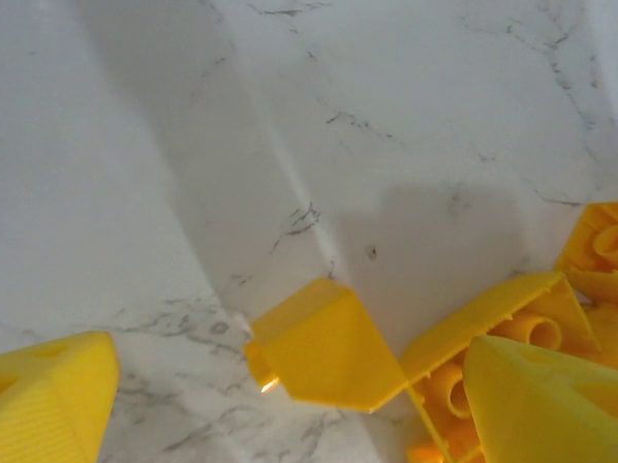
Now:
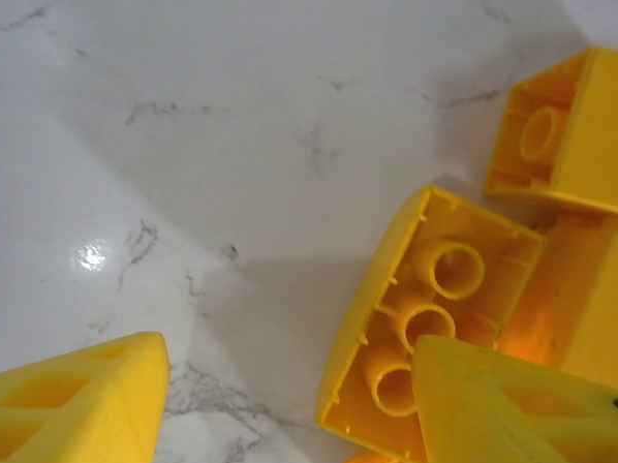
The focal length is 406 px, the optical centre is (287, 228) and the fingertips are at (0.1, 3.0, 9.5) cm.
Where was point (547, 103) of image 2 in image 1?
[615, 223]
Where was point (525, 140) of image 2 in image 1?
[599, 243]
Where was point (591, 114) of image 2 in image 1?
out of view
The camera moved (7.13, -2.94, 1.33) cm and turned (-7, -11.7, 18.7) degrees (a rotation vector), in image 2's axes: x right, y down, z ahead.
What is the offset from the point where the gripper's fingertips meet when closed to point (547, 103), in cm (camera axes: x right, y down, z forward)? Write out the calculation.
In image 1: (615, 223)
Lens distortion: small
Corrected for the turn = (615, 223) rotated by (7, 11.7, -18.7) degrees = (759, 19)
Disparity in x = 759 - 547 = 212 px
Pixels from centre = 759 - 287 = 472 px
Depth = (focal length * move right - pixels from centre * move ahead) / disparity = (406 * 7.13 - 472 * 1.33) / 212 = (2894.78 - 627.76) / 212 = 2267.02 / 212 = 10.7 cm
Right of the camera = (x - centre x) * depth / focal length = (547 - 287) * 10.7 / 406 = 6.9 cm
Down from the camera = (y - centre y) * depth / focal length = (103 - 228) * 10.7 / 406 = -3.3 cm
From the fingertips = (right, down, depth) - fingertips = (6.9, -3.3, 10.7) - (0.1, 3.0, 9.5) = (6.8, -6.3, 1.2) cm
If I closed now, would that point be between the fingertips? no
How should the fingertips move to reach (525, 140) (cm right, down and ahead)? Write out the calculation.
In image 1: (599, 243)
Lens distortion: small
Corrected for the turn = (599, 243) rotated by (7, 11.7, -18.7) degrees = (741, 51)
Disparity in x = 741 - 525 = 216 px
Pixels from centre = 741 - 287 = 454 px
Depth = (focal length * move right - pixels from centre * move ahead) / disparity = (406 * 7.13 - 454 * 1.33) / 216 = (2894.78 - 603.82) / 216 = 2290.96 / 216 = 10.6 cm
Right of the camera = (x - centre x) * depth / focal length = (525 - 287) * 10.6 / 406 = 6.2 cm
Down from the camera = (y - centre y) * depth / focal length = (140 - 228) * 10.6 / 406 = -2.3 cm
From the fingertips = (right, down, depth) - fingertips = (6.2, -2.3, 10.6) - (0.1, 3.0, 9.5) = (6.1, -5.3, 1.1) cm
If I closed now, would that point be between the fingertips? no
